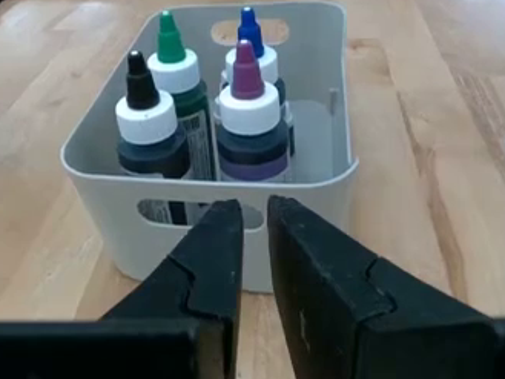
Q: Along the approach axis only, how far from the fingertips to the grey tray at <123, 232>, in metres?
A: 0.117 m
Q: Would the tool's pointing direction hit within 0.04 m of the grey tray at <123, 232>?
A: No
